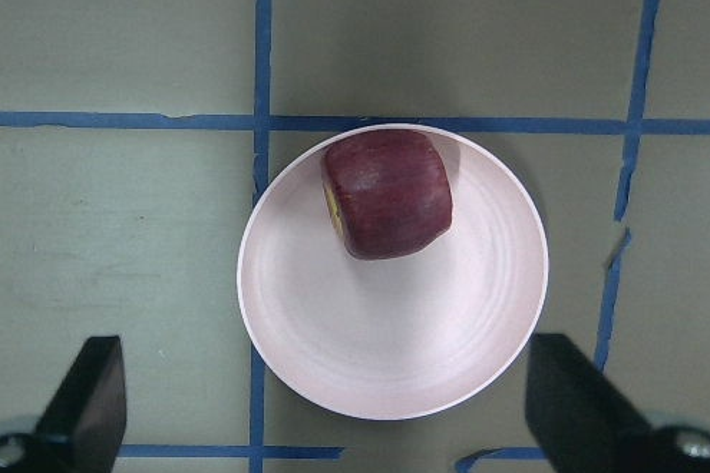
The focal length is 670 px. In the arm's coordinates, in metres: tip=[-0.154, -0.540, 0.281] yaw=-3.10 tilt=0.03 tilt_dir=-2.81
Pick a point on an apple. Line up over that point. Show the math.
Apple: at (383, 177)
Where the gripper would land: (293, 171)
Error right in the image ≈ 0.046 m
Error up in the image ≈ 0.004 m
Image right, in the arm's axes = (cos(yaw), sin(yaw)) = (cos(-3.10), sin(-3.10)) = (-0.999, -0.042)
Image up, in the arm's axes = (-sin(yaw), cos(yaw)) = (0.042, -0.999)
Move = error right × image right + error up × image up = 0.046 × (-0.999, -0.042) + 0.004 × (0.042, -0.999) = (-0.046, -0.006) m
Target = tip + move = (-0.154, -0.540) + (-0.046, -0.006) = (-0.200, -0.546) m
Distance to move = √((-0.046)² + (-0.006)²) = 0.046 m
Already lined up (within 0.02 m)? 0.046 ≥ 0.02, so no
